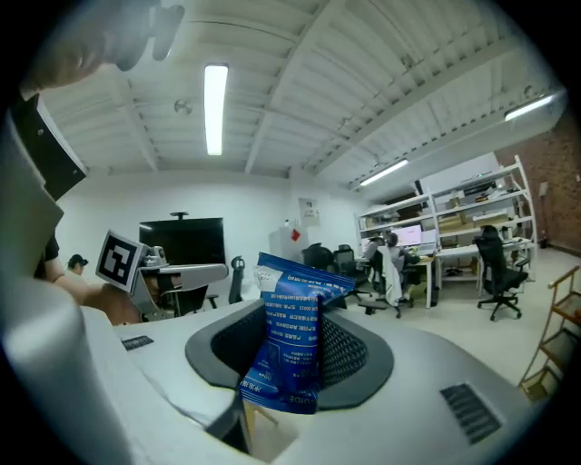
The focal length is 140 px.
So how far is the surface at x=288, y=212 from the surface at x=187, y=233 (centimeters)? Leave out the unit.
289.9
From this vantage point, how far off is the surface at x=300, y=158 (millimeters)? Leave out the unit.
4088
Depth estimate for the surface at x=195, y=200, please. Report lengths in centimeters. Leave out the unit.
314.4
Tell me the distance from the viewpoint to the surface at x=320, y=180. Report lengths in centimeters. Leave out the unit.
499.0
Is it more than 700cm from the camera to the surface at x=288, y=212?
no
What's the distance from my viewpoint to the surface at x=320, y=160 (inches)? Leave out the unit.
167.0
